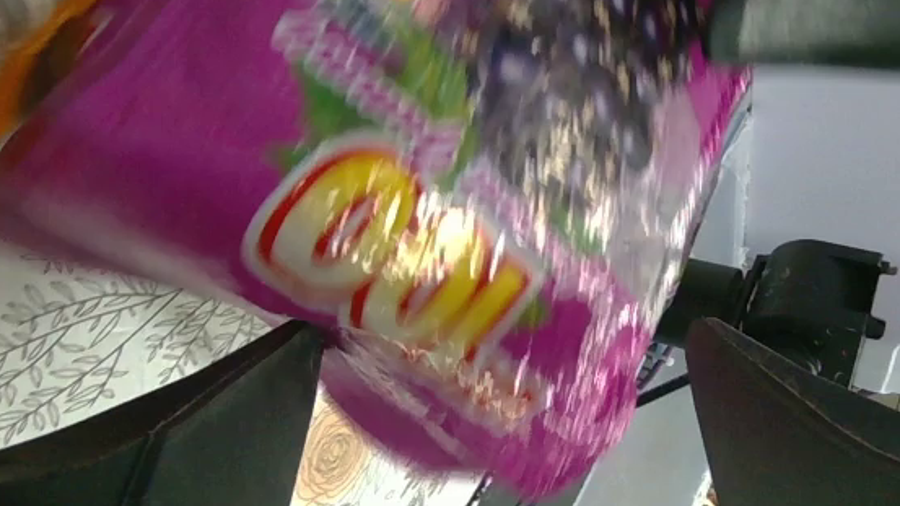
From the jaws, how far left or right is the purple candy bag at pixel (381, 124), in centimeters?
1.9 centimeters left

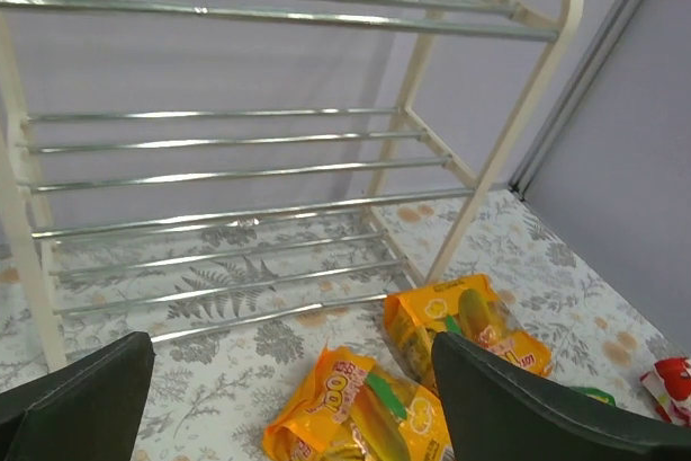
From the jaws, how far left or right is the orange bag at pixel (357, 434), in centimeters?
5.1 centimeters right

